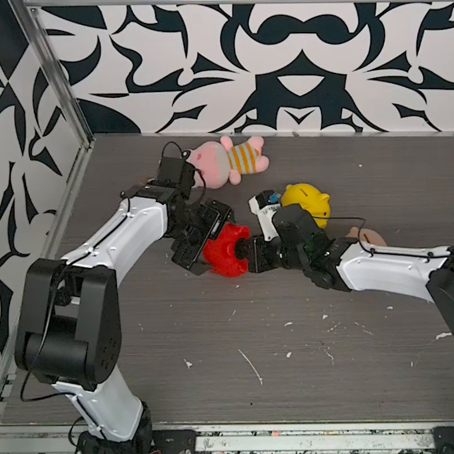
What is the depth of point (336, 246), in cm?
72.5
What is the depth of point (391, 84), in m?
1.157
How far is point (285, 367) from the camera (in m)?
0.851
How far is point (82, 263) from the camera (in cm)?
50.3
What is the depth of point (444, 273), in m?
0.525
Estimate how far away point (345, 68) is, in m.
1.114
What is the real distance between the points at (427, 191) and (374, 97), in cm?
28.2
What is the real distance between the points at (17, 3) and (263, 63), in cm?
54.3
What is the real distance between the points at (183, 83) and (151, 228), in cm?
61.2
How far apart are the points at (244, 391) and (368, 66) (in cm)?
78.5
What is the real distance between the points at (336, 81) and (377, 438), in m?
0.788
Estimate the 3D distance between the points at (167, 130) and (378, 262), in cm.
82.6
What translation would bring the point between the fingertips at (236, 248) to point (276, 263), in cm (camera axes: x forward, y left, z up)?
-9.8, -8.1, -1.3
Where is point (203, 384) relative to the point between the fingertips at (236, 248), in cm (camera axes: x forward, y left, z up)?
-7.2, 5.4, -24.3
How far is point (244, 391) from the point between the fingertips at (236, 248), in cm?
26.5
